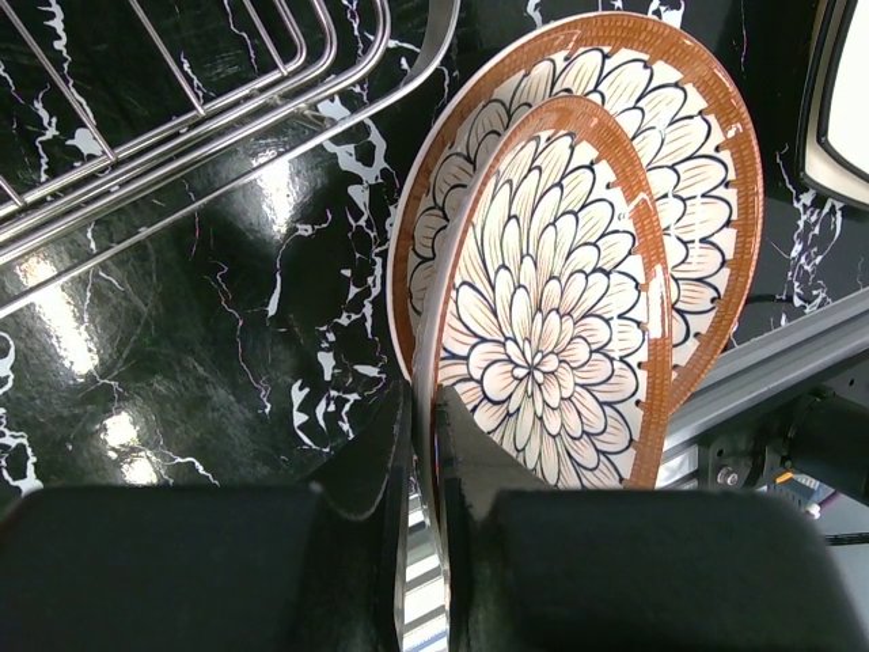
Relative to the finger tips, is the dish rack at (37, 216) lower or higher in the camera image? Higher.
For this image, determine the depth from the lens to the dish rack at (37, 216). 180 millimetres.
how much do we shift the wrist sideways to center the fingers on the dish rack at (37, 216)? 136 millimetres left.
